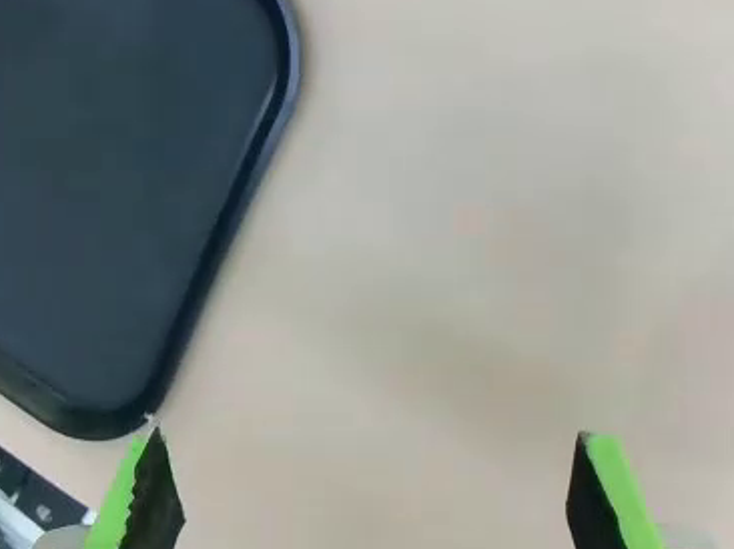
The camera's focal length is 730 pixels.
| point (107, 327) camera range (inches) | 14.0 |
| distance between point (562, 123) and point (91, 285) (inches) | 9.5 |
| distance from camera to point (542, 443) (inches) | 13.0 |
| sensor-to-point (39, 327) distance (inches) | 14.4 |
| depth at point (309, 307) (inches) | 13.3 |
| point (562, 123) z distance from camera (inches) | 11.8 |
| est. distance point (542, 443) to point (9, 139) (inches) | 12.2 |
